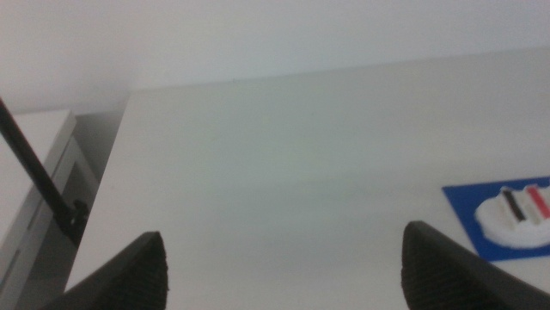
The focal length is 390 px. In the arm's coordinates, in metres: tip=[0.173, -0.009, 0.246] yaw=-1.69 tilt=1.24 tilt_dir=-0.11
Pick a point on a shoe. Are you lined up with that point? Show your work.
Shoe: pixel (517, 213)
Going straight down, the gripper lands: below the image
Gap right in the image ≈ 0.212 m
Gap up in the image ≈ 0.165 m
Image right, in the arm's axes = (cos(yaw), sin(yaw)) = (cos(-1.69), sin(-1.69)) = (-0.119, -0.993)
Image up, in the arm's axes = (-sin(yaw), cos(yaw)) = (0.993, -0.119)
Move = gap right × image right + gap up × image up = 0.212 × (-0.119, -0.993) + 0.165 × (0.993, -0.119) = (0.139, -0.230) m
Target = tip + move = (0.173, -0.009) + (0.139, -0.230) = (0.312, -0.239) m
Length of the move = √(0.139² + (-0.230)²) = 0.269 m
Lined up (within 0.02 m)? 0.269 ≥ 0.02, so no
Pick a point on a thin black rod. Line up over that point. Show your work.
Thin black rod: pixel (39, 176)
Going straight down, the gripper lands: below the image
Gap right in the image ≈ -0.287 m
Gap up in the image ≈ 0.268 m
Image right, in the arm's axes = (cos(yaw), sin(yaw)) = (cos(-1.69), sin(-1.69)) = (-0.119, -0.993)
Image up, in the arm's axes = (-sin(yaw), cos(yaw)) = (0.993, -0.119)
Move = gap right × image right + gap up × image up = -0.287 × (-0.119, -0.993) + 0.268 × (0.993, -0.119) = (0.300, 0.253) m
Target = tip + move = (0.173, -0.009) + (0.300, 0.253) = (0.473, 0.244) m
Length of the move = √(0.300² + 0.253²) = 0.392 m
Lined up already (within 0.02 m)? 0.392 ≥ 0.02, so no
